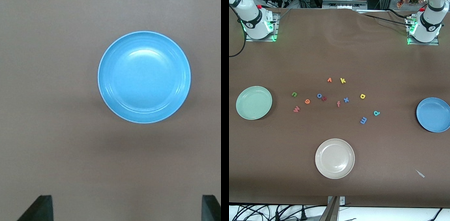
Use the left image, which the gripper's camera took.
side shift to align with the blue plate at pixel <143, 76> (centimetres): 0.9 right
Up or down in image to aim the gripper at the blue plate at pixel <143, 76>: up
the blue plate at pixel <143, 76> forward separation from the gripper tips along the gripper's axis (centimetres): 40.0
